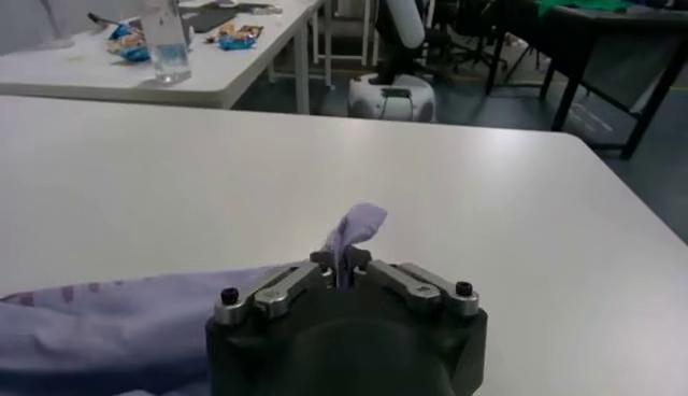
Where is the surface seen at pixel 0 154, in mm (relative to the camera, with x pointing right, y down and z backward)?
(-453, -62, -462)

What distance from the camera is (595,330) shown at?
275 millimetres

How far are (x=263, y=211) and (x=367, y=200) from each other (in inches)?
4.49

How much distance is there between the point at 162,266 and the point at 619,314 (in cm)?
38.9

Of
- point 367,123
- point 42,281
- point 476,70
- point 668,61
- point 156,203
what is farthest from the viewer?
point 476,70

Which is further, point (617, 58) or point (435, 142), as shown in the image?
point (617, 58)

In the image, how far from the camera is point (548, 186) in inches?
17.11

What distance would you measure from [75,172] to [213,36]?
766 mm

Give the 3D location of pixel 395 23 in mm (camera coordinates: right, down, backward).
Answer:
(274, -1034, -2054)

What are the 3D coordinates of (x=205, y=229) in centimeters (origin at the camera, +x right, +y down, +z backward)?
(-14.2, 2.8, -35.6)

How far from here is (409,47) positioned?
2.128m

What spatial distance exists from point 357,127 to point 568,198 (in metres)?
0.300

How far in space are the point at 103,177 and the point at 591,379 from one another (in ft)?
1.710

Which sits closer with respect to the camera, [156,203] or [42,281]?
[42,281]

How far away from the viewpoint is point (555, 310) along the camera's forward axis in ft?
0.947

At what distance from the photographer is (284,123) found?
0.558 m

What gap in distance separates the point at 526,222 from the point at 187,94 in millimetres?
620

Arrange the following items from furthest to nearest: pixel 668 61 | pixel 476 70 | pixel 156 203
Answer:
pixel 476 70 > pixel 668 61 > pixel 156 203

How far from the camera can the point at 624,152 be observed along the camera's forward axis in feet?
7.011

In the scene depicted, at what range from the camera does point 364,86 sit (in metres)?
2.272

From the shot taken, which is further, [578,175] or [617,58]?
[617,58]

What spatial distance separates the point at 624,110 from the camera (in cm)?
212.6

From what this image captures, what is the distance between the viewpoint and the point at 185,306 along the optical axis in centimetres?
28.2
